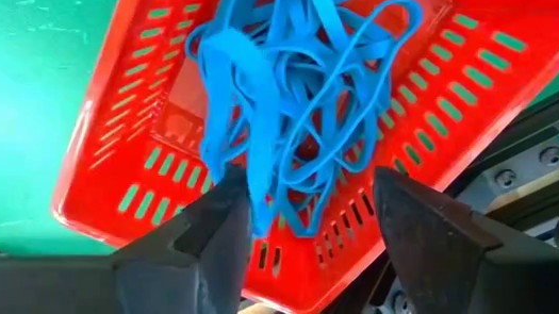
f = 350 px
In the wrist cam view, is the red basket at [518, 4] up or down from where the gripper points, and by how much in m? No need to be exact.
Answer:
You need 0.05 metres up.
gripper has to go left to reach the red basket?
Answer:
no
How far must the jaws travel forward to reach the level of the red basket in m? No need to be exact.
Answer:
It's 0.02 metres.
